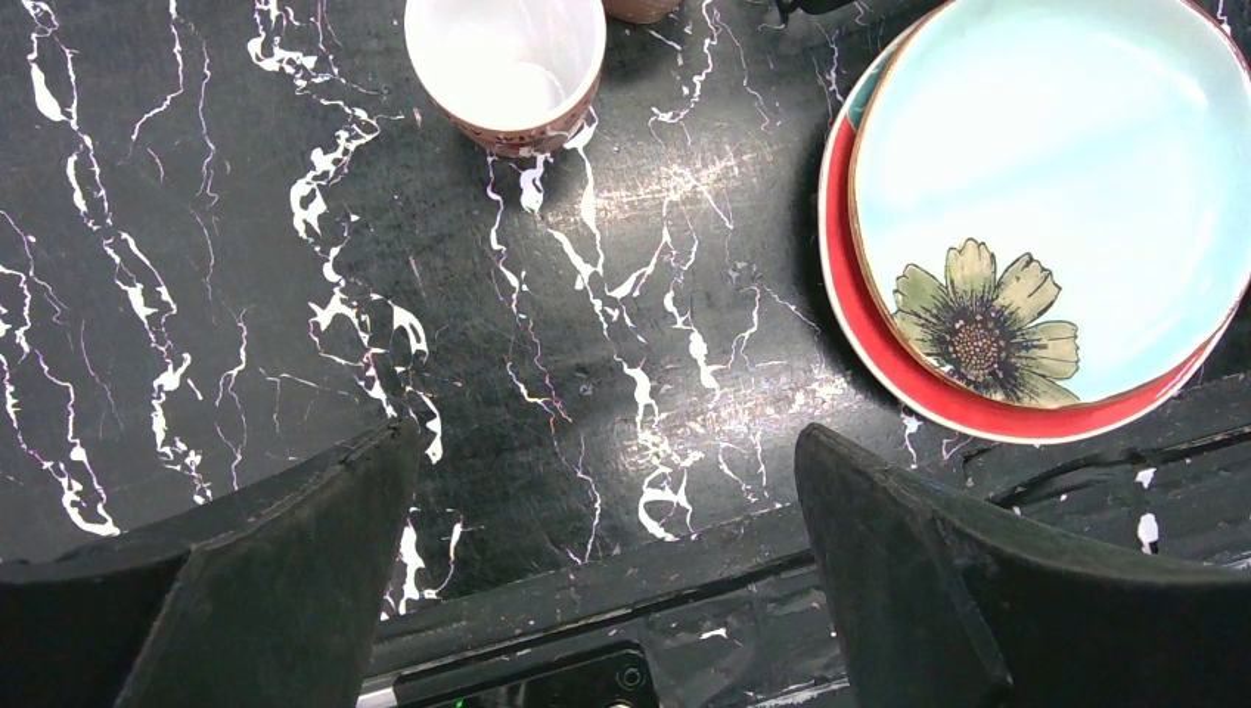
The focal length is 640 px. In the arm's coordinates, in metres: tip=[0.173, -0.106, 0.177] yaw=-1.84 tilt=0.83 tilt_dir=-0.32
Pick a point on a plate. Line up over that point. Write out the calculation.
Plate: pixel (1054, 154)
Going straight down, the gripper lands at: (587, 378)
Gap right in the image ≈ 0.221 m
Gap up in the image ≈ 0.110 m
Image right, in the arm's axes = (cos(yaw), sin(yaw)) = (cos(-1.84), sin(-1.84)) = (-0.266, -0.964)
Image up, in the arm's axes = (-sin(yaw), cos(yaw)) = (0.964, -0.266)
Move = gap right · image right + gap up · image up = 0.221 · (-0.266, -0.964) + 0.110 · (0.964, -0.266) = (0.047, -0.242) m
New position = tip + move = (0.173, -0.106) + (0.047, -0.242) = (0.220, -0.348) m
Distance to move = √(0.047² + (-0.242)²) = 0.247 m
Lined up already (within 0.02 m)? 0.247 ≥ 0.02, so no
